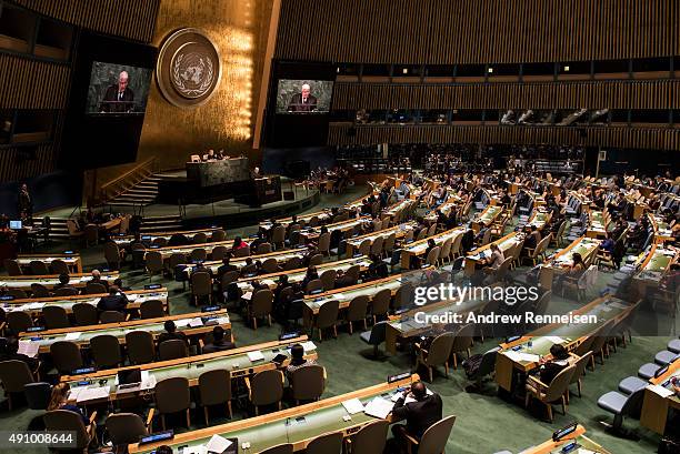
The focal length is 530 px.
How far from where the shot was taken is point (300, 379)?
736 centimetres

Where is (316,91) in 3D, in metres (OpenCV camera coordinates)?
(-1.25, -7.09, 27.48)

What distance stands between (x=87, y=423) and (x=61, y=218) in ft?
46.5

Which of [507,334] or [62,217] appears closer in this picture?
[507,334]

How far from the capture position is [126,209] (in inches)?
808

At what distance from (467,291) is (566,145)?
22732 millimetres

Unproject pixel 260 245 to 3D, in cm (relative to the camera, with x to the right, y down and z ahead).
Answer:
(-217, 52, 1437)

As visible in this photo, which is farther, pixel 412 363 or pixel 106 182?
pixel 106 182

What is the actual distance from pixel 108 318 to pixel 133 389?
2965 millimetres

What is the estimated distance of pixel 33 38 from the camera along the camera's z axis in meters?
15.9

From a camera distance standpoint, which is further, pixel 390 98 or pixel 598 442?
pixel 390 98

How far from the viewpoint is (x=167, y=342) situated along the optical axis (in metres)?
7.91

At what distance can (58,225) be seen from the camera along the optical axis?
709 inches

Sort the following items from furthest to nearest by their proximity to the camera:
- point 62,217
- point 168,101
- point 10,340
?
point 168,101
point 62,217
point 10,340

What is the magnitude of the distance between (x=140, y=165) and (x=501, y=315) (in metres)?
17.7

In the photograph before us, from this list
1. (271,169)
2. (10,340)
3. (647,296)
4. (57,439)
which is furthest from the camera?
(271,169)

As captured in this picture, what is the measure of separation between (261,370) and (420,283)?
484cm

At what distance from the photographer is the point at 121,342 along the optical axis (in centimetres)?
855

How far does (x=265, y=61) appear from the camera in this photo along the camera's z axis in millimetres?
27828

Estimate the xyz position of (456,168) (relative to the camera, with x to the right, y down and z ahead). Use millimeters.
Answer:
(7222, -3663, 32688)

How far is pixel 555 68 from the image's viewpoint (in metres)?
29.0

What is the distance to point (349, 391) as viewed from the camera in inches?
329

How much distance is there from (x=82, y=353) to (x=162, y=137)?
16.4 m
